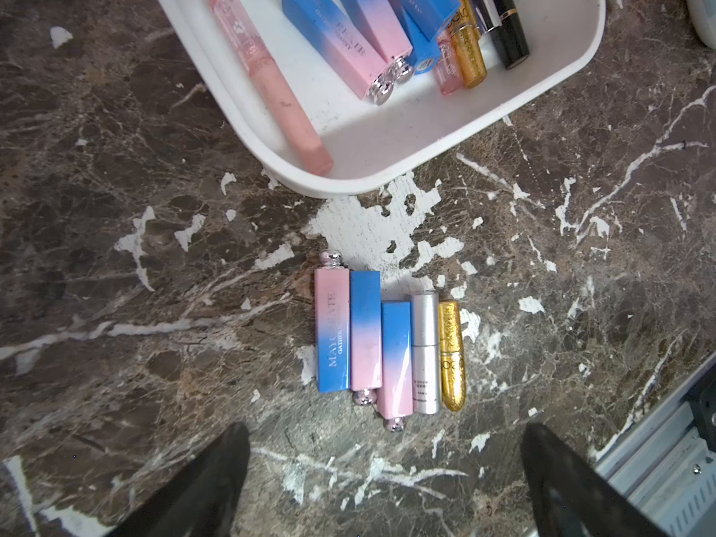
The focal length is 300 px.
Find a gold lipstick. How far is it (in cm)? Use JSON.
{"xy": [454, 381], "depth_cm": 20.9}
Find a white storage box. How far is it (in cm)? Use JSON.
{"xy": [379, 140], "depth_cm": 20.9}
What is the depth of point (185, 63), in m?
0.17
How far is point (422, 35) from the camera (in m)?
0.20
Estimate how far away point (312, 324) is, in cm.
19.6
